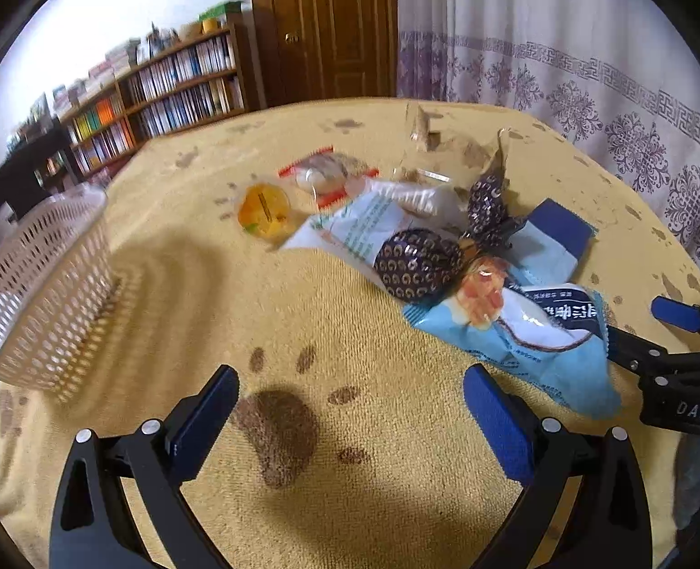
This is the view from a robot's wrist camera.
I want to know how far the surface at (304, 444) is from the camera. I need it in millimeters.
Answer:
103mm.
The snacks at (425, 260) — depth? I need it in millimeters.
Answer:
109mm.
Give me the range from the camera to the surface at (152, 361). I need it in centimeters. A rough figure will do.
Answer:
13cm.
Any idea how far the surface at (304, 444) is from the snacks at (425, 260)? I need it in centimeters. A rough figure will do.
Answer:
9cm.
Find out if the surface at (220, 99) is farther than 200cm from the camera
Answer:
No.
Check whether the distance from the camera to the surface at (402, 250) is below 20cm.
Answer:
Yes.
